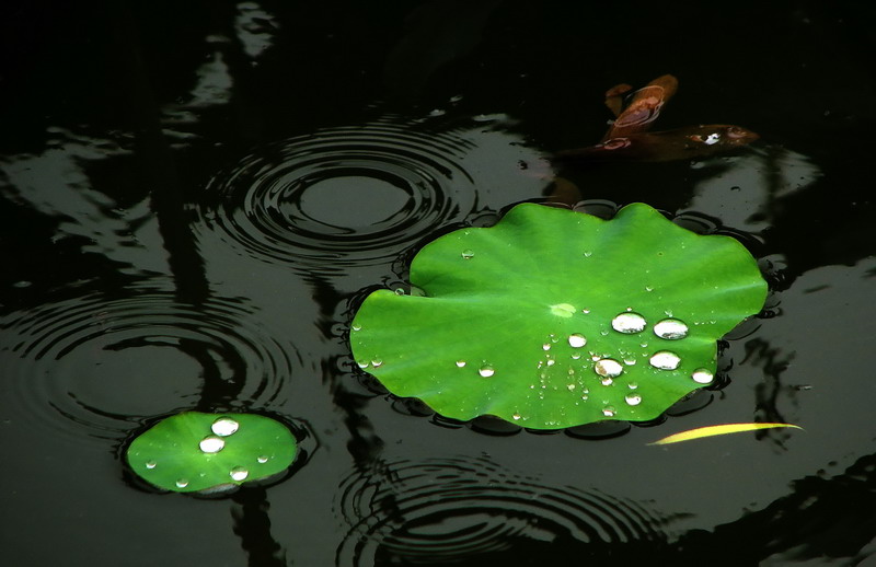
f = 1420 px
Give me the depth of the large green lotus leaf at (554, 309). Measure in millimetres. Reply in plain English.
The large green lotus leaf at (554, 309) has a depth from the camera of 790 millimeters.

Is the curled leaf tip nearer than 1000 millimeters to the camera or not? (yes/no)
Yes

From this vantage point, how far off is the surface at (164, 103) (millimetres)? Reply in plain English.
The picture puts the surface at (164, 103) at a depth of 974 millimeters.

